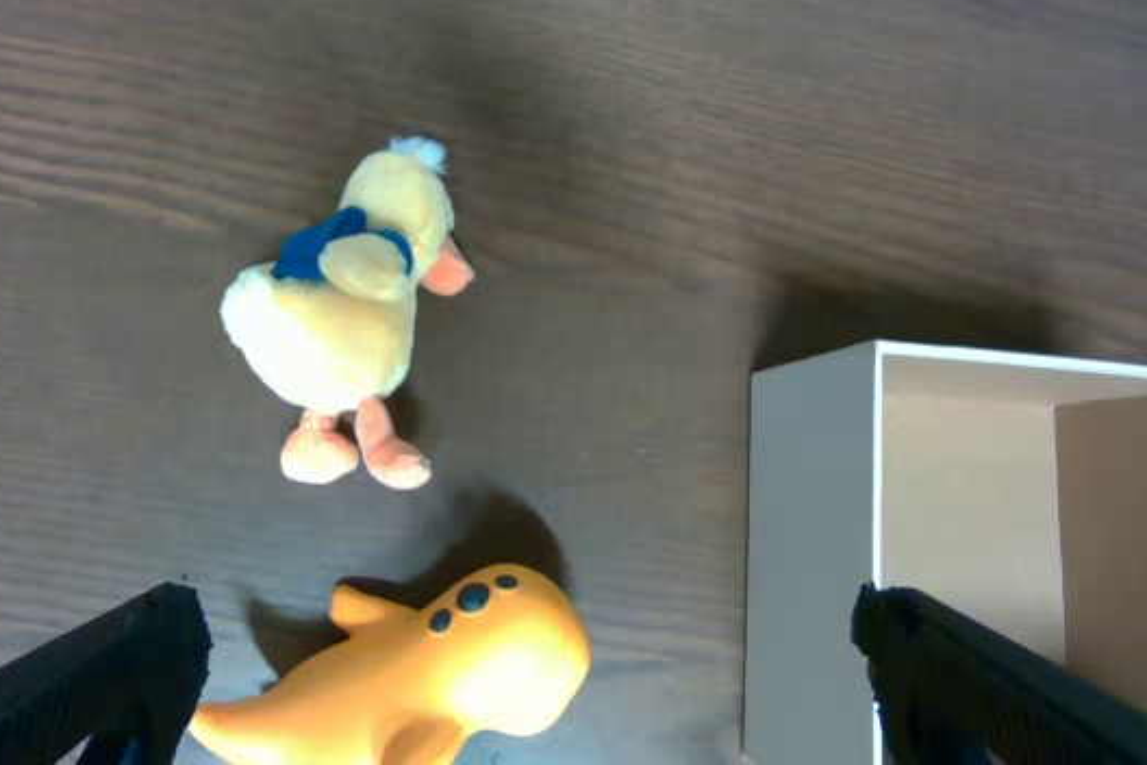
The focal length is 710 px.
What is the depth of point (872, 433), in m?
0.26
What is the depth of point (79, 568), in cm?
29.9
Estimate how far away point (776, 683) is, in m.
0.31
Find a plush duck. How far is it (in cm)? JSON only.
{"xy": [318, 309], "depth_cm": 26.8}
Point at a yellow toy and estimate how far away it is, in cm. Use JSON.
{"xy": [468, 666], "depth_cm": 26.2}
